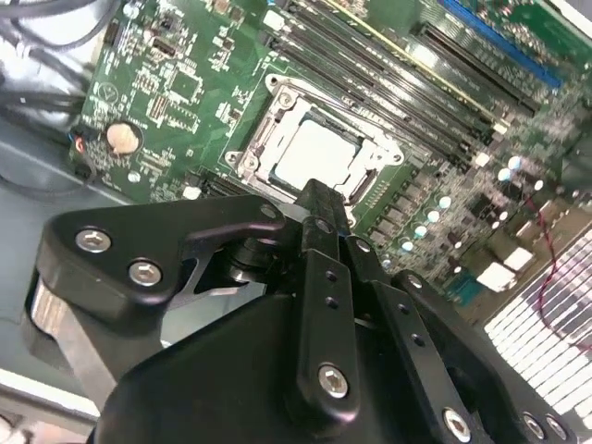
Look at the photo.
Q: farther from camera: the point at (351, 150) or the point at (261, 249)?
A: the point at (351, 150)
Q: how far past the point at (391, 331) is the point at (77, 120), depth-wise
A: around 16.7 cm
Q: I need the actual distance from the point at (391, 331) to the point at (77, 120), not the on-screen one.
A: around 26.0 cm
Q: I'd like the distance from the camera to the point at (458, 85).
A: around 22.5 cm
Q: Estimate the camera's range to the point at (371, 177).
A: around 24.9 cm
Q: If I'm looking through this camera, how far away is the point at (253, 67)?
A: around 22.2 cm
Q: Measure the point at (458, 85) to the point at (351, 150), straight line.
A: around 7.6 cm
